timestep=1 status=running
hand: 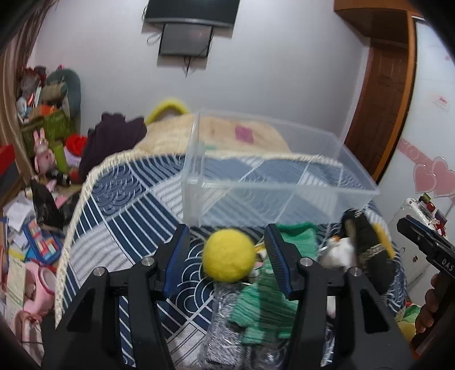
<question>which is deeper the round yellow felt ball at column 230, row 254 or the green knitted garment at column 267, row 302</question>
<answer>The round yellow felt ball.</answer>
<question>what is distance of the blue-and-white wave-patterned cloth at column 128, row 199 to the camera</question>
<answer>About 7.8 in.</answer>
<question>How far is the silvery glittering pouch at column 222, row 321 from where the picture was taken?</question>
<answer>About 4.1 in.</answer>
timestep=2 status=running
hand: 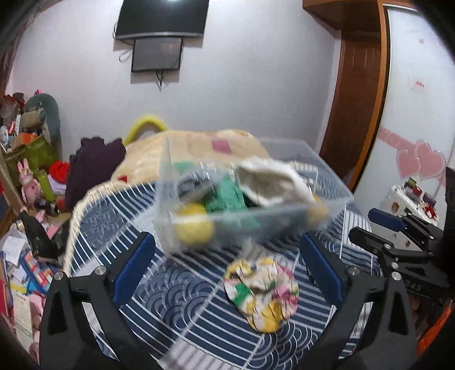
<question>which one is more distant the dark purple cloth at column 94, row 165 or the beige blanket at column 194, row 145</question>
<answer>The dark purple cloth.</answer>
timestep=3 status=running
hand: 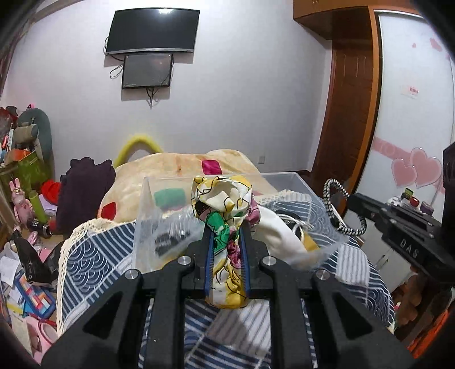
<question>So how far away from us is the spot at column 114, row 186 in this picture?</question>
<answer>About 22.8 in.</answer>
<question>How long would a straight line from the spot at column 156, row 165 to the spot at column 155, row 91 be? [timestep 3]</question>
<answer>About 35.1 in.</answer>
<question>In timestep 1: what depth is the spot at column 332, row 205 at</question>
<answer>About 7.1 in.</answer>
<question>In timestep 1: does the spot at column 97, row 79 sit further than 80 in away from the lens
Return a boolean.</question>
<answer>False</answer>
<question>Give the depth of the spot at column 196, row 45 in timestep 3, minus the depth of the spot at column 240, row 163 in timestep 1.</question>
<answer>32.7 in.</answer>
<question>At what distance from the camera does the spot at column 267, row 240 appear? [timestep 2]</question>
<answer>About 8.7 in.</answer>
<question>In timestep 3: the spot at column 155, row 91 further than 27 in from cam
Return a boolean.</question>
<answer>True</answer>
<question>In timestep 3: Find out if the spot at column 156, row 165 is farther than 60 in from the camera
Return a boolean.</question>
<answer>False</answer>
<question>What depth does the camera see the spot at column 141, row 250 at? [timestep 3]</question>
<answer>About 6.0 in.</answer>
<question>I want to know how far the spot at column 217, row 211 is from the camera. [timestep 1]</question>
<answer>About 6.6 in.</answer>
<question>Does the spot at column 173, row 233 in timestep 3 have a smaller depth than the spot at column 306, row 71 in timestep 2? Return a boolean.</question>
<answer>True</answer>
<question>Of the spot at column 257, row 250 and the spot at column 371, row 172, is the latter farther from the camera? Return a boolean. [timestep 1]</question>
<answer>True</answer>
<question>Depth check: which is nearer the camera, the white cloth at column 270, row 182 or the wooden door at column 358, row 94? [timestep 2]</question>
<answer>The white cloth.</answer>
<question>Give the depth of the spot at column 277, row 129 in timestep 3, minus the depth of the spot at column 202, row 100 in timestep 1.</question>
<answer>17.6 in.</answer>
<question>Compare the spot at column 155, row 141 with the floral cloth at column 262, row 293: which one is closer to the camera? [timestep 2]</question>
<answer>The floral cloth at column 262, row 293.</answer>
